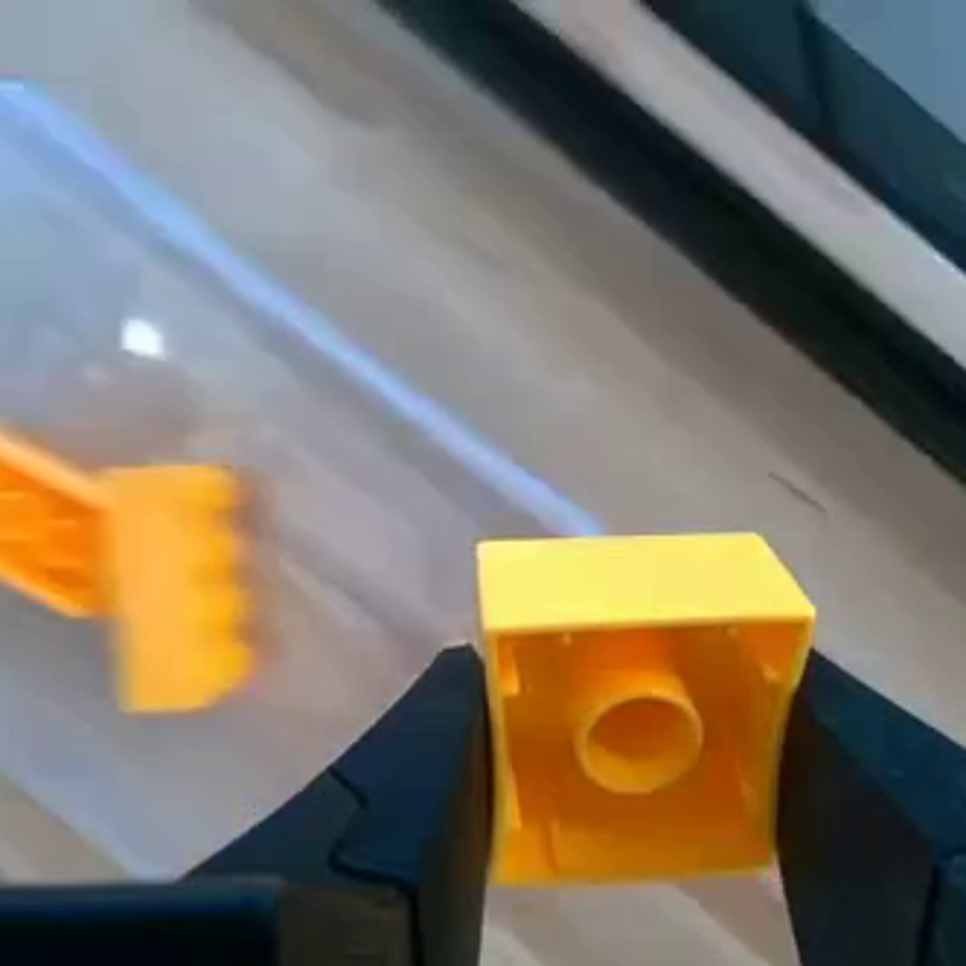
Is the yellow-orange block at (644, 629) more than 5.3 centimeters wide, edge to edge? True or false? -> false
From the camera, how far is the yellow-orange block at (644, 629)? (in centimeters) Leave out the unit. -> 9
